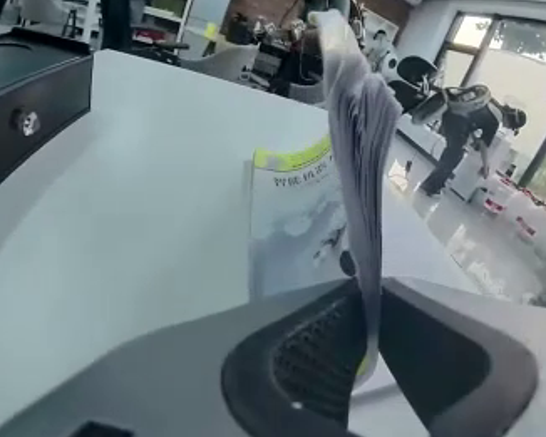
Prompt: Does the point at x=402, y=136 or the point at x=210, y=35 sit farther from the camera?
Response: point at x=402, y=136

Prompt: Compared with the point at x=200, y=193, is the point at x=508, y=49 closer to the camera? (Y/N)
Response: N

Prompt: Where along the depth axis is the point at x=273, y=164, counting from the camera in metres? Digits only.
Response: 0.28

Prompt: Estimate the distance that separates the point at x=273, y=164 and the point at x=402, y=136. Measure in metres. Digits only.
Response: 3.91

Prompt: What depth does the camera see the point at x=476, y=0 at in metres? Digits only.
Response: 1.94

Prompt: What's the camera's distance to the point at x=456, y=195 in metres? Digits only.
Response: 2.22

